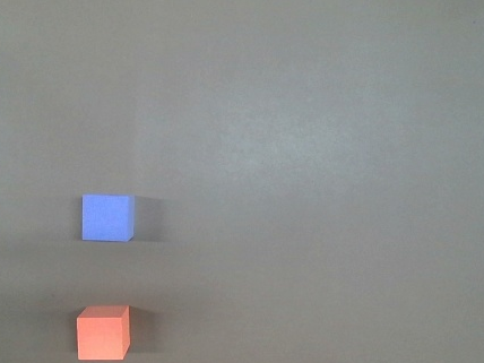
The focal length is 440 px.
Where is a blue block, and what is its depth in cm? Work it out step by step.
Position in the image: (107, 215)
Edges: (83, 218), (134, 218)
Apparent size = 134 - 83 = 51 px
Physical size: about 6.7 cm
Depth = focal length * physical size / apparent size = 440 * 6.7 / 51 = 57.8 cm
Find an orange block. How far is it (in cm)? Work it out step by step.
Position in the image: (103, 326)
Edges: (103, 305), (103, 359)
Apparent size = 359 - 305 = 54 px
Physical size: about 7.6 cm
Depth = focal length * physical size / apparent size = 440 * 7.6 / 54 = 61.9 cm
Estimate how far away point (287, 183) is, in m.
0.632
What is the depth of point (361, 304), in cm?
65.3
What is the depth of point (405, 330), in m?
0.658
